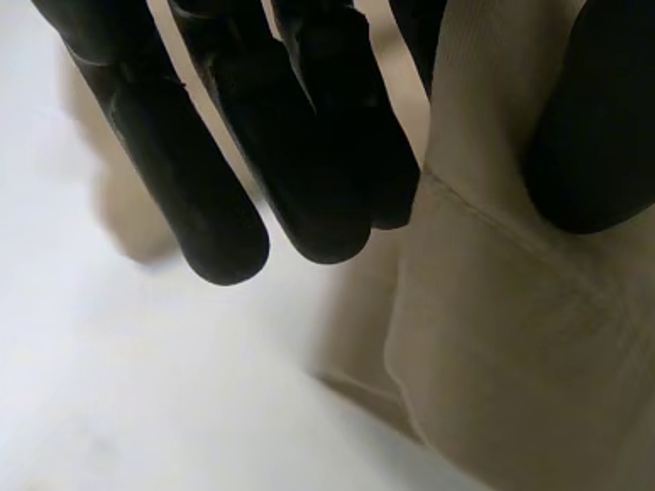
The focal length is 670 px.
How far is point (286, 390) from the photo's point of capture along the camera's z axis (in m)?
0.24

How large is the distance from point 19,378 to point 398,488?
0.21 metres

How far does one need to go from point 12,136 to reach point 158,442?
11.78 inches

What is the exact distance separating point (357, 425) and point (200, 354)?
0.08 meters

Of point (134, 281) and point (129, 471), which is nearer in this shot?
point (129, 471)

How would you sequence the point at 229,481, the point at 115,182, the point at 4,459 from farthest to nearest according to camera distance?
the point at 115,182
the point at 4,459
the point at 229,481

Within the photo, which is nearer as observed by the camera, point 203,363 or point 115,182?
point 203,363

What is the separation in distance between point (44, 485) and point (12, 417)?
48 millimetres

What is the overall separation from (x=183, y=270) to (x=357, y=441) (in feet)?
0.42

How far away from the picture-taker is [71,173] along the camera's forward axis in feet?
1.33

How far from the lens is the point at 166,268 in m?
0.31

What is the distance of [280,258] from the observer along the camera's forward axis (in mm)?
276

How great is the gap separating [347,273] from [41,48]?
0.39 m

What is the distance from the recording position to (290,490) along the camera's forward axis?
8.67 inches

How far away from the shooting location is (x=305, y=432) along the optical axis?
9.00 inches

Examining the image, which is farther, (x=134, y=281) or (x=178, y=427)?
(x=134, y=281)

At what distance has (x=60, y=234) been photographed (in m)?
0.38

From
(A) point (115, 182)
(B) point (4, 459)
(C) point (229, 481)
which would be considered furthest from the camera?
(A) point (115, 182)

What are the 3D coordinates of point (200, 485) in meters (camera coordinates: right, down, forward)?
(-0.045, 0.086, 0.242)

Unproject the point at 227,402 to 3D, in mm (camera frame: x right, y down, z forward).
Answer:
(-37, 59, 254)

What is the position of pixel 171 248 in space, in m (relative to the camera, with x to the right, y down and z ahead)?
(-0.072, 0.001, 0.319)

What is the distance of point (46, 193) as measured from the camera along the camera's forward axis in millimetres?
409

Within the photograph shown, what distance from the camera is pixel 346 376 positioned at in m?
0.23
